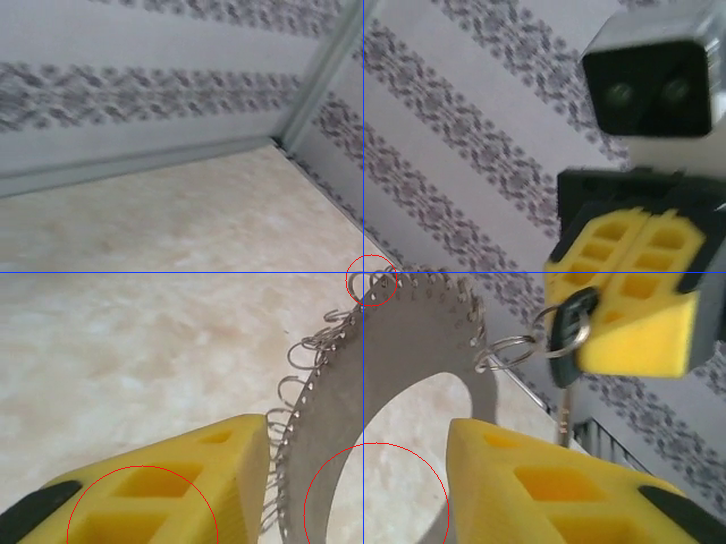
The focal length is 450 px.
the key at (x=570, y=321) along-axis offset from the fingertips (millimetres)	55
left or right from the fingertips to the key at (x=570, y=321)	right
